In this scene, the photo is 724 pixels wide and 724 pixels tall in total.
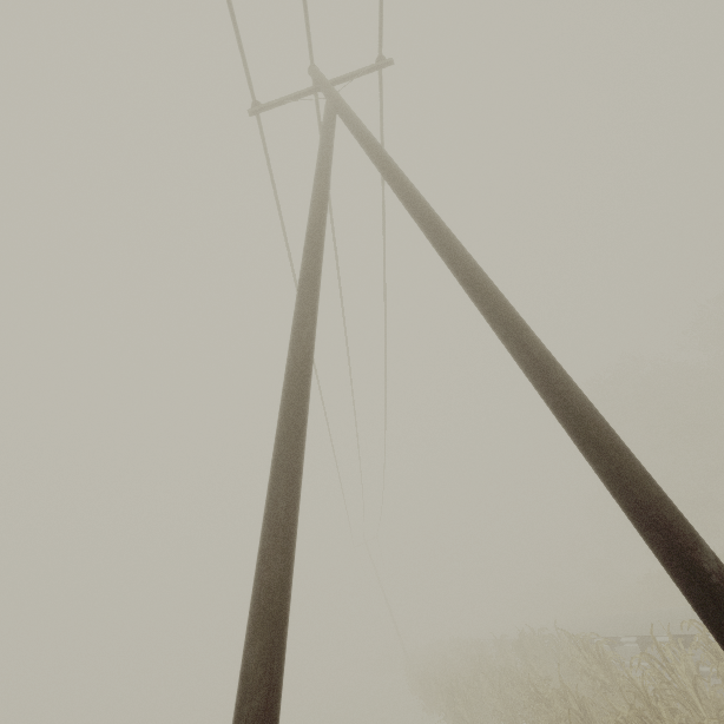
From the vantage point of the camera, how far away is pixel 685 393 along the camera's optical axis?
3172 centimetres

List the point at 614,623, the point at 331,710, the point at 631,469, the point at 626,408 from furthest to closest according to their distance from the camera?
the point at 331,710 > the point at 626,408 > the point at 614,623 > the point at 631,469

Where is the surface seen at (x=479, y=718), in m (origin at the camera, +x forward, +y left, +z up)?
(14.10, -4.40, -13.38)

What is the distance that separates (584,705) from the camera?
8179 mm

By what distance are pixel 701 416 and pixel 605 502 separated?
3066 cm

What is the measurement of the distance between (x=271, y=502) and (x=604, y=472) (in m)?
2.26

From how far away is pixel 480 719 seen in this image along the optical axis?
12907 millimetres

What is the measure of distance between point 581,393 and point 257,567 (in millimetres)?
2567

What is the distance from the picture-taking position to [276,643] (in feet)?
7.42

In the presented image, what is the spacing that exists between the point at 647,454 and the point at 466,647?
92.9 ft

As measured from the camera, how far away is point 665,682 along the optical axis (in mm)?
6799

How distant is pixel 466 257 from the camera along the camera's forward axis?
3682mm

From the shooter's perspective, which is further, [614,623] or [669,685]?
[614,623]

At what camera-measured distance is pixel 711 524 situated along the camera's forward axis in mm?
26963

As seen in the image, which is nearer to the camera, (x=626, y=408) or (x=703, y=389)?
(x=703, y=389)

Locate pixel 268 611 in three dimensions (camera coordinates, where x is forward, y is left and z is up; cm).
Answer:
(233, 58, -154)

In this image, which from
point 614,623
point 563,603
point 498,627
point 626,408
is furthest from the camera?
point 498,627

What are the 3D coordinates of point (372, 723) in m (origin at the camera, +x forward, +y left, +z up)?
(24.48, -0.63, -23.52)

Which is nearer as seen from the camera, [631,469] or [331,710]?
[631,469]

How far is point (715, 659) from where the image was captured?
24.4 ft
